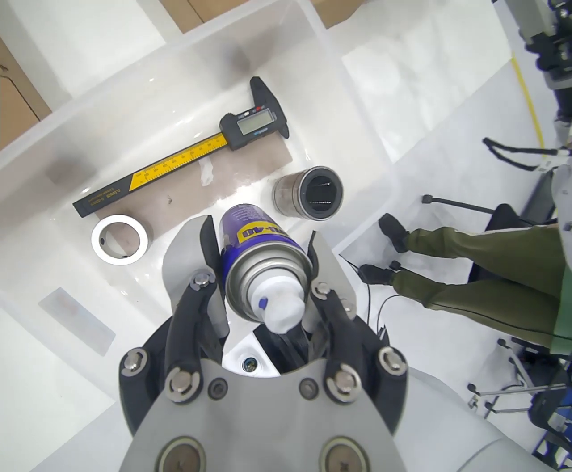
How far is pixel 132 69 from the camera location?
0.124 m

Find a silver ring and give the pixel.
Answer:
(98, 239)

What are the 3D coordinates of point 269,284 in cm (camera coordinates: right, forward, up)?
(-0.1, 9.6, -2.1)

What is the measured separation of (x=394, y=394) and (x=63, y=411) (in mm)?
352

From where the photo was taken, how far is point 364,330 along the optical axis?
3.31 inches

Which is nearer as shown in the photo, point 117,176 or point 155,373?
point 155,373

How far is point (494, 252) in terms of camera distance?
708mm

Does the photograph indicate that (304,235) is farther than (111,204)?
Yes

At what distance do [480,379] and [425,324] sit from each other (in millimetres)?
1110

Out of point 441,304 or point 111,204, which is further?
point 441,304

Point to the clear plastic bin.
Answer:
(133,86)

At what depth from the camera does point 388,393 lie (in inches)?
2.52

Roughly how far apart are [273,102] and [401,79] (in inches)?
8.66

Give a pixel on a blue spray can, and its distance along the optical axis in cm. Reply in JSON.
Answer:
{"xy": [263, 251], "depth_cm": 10.5}

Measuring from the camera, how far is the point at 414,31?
0.300m

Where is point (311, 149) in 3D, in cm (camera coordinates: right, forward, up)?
(5.2, 27.0, 11.4)

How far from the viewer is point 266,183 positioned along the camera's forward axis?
10.13 inches

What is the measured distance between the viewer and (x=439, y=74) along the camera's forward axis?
0.325m

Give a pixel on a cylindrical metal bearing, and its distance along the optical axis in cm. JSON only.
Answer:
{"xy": [308, 192], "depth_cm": 21.7}

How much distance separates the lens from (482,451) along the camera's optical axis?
0.230m

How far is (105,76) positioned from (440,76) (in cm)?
47.5
